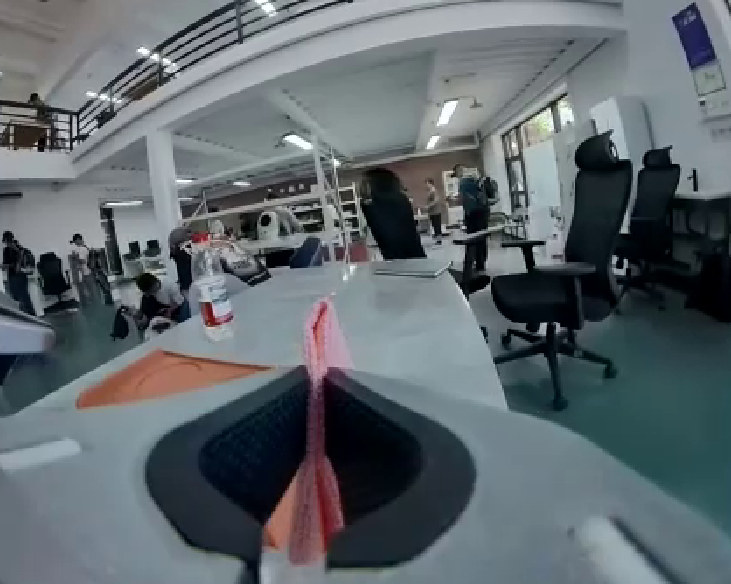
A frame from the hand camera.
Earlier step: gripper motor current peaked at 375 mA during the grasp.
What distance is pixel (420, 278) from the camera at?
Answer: Roughly 780 millimetres.
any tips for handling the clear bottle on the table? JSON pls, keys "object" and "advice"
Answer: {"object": "clear plastic bottle", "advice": "grip it gently around the middle so the thin plastic doesn't crush, and keep it upright"}
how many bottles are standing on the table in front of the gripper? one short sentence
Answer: There is one bottle on the table.
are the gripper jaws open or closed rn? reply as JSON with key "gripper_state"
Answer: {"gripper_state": "closed"}
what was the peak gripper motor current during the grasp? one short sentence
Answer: It peaked at 375 mA.
